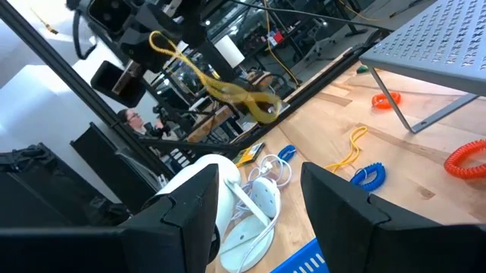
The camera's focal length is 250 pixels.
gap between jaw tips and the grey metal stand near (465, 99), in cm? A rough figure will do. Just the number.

37

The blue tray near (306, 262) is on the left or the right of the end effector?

right

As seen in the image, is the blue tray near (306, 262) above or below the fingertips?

below

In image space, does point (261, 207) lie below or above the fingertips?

below

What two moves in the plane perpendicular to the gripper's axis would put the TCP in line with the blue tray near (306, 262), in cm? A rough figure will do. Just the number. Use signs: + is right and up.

[5, -15]

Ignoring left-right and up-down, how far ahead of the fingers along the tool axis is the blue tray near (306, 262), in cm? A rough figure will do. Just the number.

9

